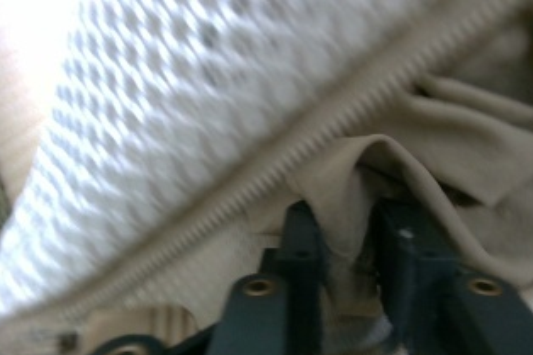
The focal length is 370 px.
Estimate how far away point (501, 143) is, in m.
0.090
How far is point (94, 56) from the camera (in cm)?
9.4
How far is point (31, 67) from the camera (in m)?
0.196
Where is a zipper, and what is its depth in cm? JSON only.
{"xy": [33, 340], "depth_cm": 9.9}
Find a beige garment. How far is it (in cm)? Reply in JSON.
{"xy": [465, 150], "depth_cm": 9.2}
